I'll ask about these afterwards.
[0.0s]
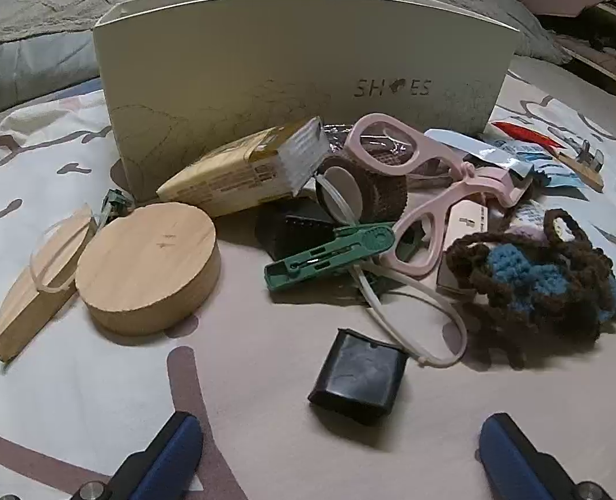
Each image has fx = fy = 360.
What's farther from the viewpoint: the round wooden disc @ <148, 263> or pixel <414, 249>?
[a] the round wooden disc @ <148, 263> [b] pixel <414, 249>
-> b
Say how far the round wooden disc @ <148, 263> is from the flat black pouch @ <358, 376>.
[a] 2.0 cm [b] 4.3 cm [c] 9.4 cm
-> c
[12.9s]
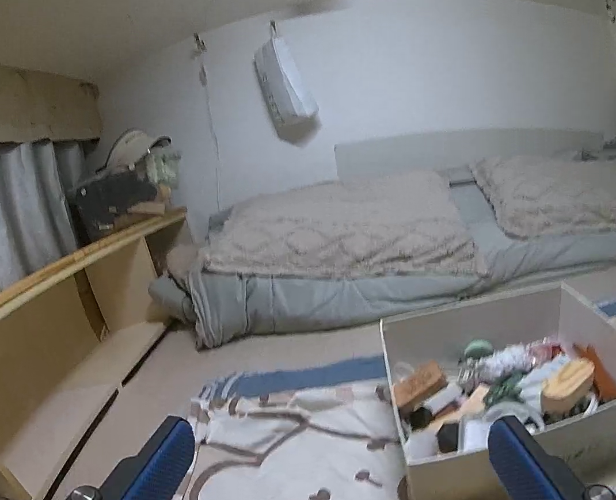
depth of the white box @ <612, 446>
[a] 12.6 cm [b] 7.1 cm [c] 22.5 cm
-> c
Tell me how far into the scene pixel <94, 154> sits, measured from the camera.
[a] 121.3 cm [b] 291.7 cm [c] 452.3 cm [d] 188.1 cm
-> a
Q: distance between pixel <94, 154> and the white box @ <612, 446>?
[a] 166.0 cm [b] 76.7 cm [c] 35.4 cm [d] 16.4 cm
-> a
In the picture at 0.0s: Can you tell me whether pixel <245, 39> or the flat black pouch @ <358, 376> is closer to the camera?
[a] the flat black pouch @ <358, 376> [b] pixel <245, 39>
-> a
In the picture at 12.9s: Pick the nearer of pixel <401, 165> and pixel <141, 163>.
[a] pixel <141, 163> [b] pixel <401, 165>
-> a
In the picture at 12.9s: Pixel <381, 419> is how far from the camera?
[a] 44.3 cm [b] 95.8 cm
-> a
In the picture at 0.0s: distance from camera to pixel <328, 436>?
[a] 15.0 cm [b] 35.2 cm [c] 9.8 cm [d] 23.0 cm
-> c
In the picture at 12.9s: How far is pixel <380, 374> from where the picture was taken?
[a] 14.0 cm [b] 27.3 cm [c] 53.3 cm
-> c
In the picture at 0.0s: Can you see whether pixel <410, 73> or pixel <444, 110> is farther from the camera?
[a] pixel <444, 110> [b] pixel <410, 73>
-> a
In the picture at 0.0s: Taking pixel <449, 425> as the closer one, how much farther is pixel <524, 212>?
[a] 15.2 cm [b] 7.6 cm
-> b
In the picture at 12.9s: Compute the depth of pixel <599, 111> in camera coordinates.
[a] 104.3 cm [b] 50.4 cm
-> a
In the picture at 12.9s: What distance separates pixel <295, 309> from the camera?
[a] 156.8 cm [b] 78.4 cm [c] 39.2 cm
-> b
